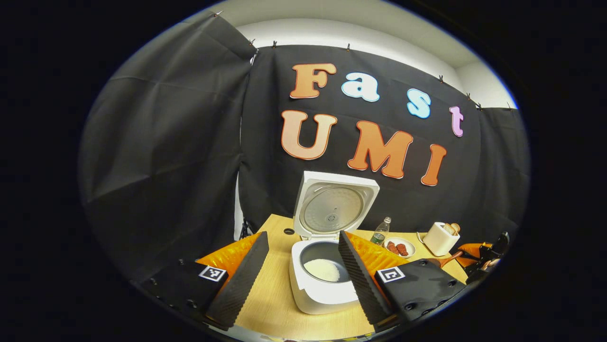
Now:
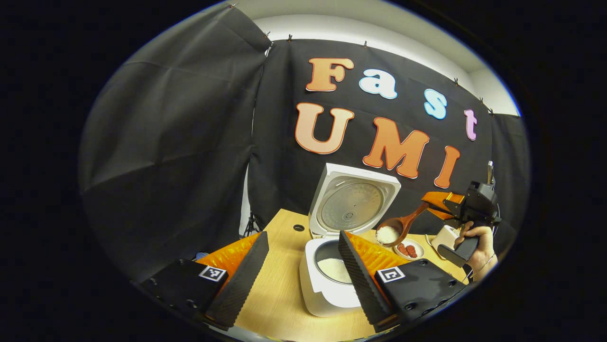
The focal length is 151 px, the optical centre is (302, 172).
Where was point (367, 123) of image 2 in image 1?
[350, 127]
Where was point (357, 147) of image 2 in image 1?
[341, 151]
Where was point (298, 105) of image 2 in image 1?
[283, 113]
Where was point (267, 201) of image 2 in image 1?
[258, 207]
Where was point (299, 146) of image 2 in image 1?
[286, 153]
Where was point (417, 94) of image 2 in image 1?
[399, 95]
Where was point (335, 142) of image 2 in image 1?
[320, 148]
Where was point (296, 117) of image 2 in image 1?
[282, 125]
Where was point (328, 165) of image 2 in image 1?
[305, 173]
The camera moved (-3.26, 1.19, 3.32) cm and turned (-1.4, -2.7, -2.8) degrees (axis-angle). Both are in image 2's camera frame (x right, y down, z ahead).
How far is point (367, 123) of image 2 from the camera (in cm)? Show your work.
Match in image 1: (350, 127)
Lens distortion: too large to triangulate
Estimated depth ≈ 72.5 cm
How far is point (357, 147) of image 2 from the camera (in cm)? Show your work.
Match in image 1: (341, 151)
Lens distortion: small
Without the rotation = (341, 151) rotated by (1.4, 2.7, 2.8) degrees = (350, 149)
Parallax in x = 350 - 357 = -7 px, too small to triangulate
Estimated depth ≈ 76.9 cm
